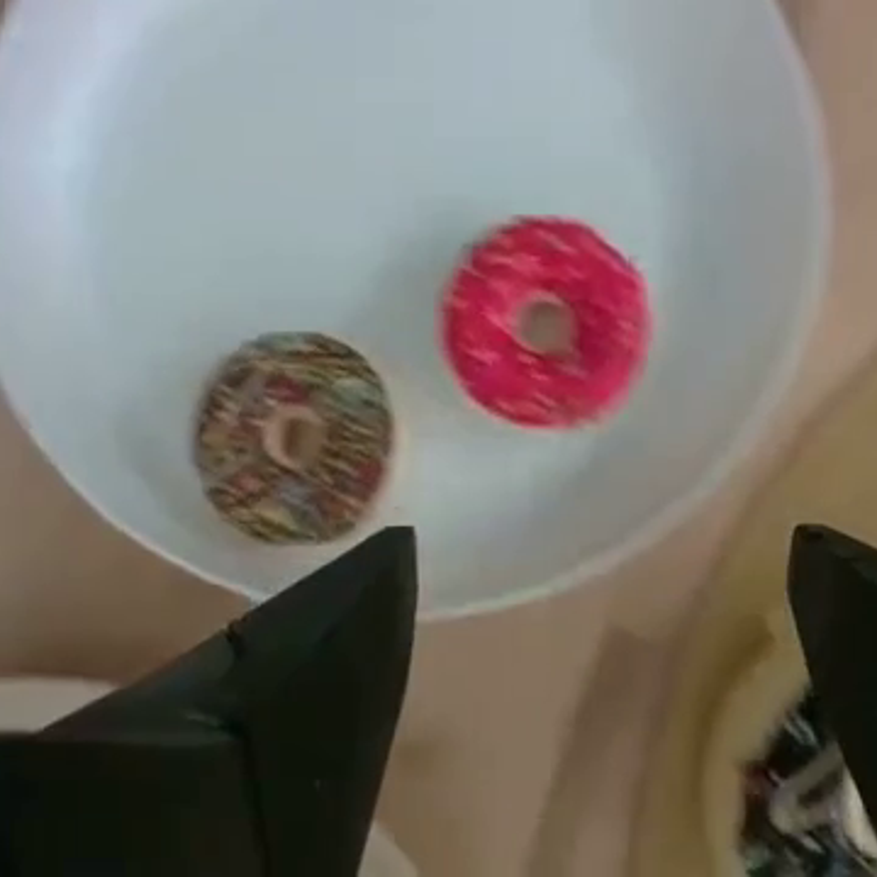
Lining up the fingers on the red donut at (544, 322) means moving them 1.2 cm to the left and 1.6 cm up.
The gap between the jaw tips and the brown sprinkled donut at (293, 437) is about 9.7 cm.
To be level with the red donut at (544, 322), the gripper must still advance 8.5 cm.
